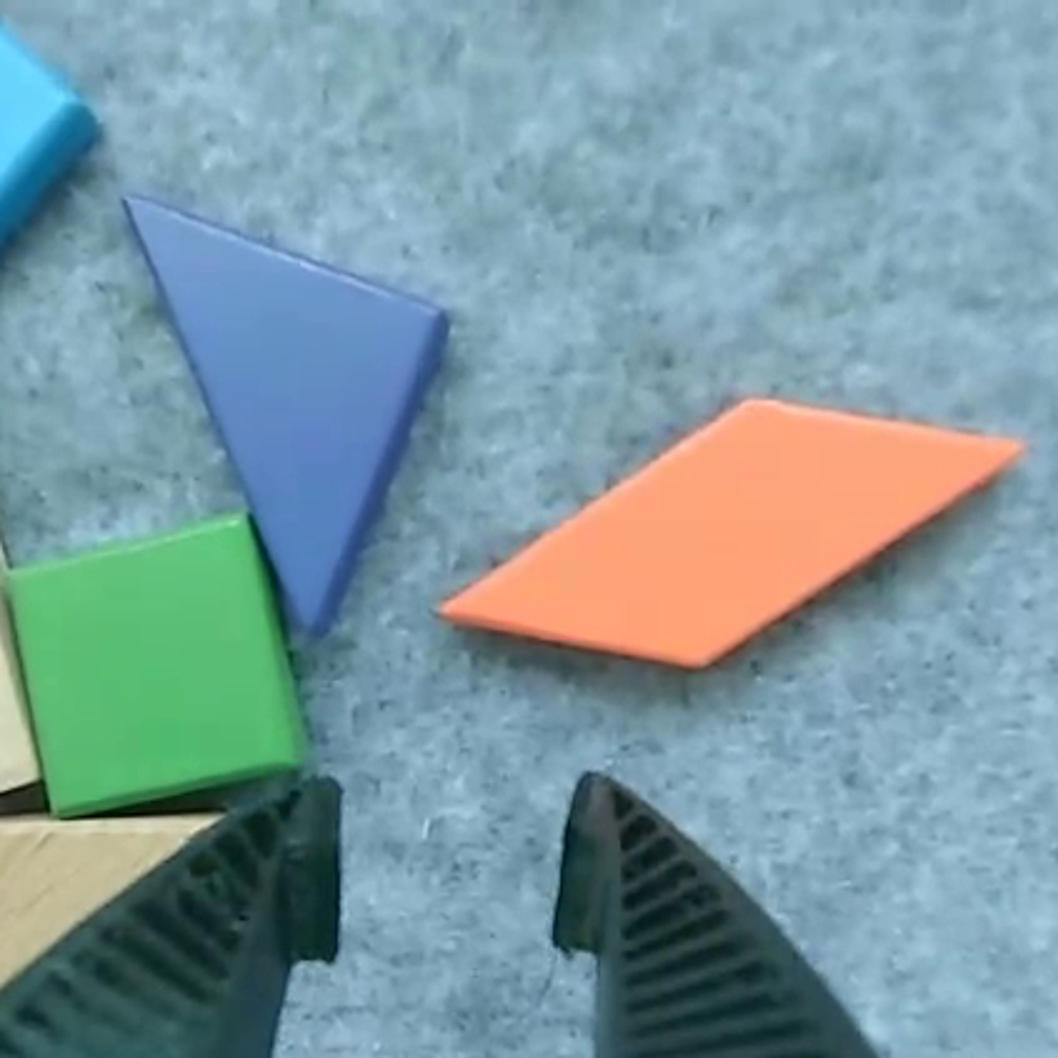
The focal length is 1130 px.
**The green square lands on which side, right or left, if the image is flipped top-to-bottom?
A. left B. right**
A. left

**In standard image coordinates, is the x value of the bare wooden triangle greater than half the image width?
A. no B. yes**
A. no

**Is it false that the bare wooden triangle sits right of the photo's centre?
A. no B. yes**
B. yes

